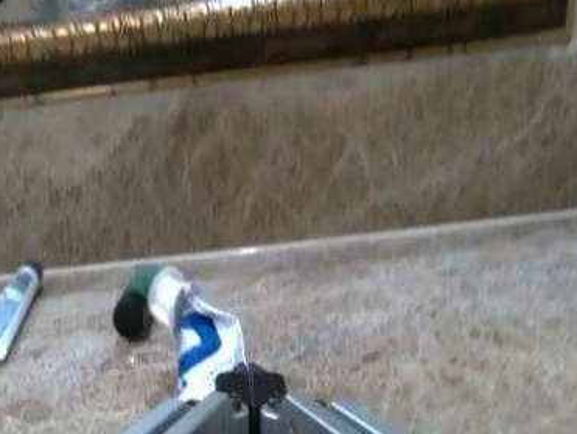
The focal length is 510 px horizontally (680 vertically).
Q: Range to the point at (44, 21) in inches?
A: It's roughly 16.9 inches from the lens.
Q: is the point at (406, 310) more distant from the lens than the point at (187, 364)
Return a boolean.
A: true
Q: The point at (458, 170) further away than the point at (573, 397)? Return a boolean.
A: true
